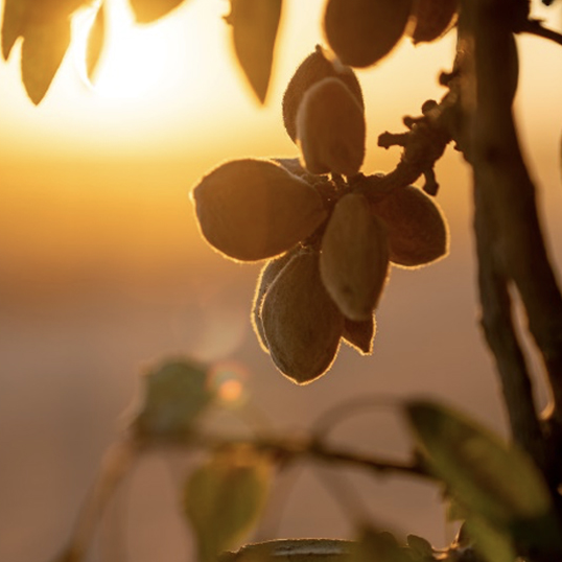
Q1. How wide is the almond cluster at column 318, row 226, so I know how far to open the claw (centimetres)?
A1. Somewhere near 7.0 centimetres.

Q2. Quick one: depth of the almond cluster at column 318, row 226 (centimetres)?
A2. It's roughly 45.6 centimetres from the lens.

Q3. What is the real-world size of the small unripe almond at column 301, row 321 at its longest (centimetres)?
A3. It measures roughly 3.7 centimetres.

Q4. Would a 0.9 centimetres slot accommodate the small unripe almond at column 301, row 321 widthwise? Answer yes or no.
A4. No.

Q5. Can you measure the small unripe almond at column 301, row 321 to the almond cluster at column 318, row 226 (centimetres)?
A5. I'd say 2.8 centimetres.

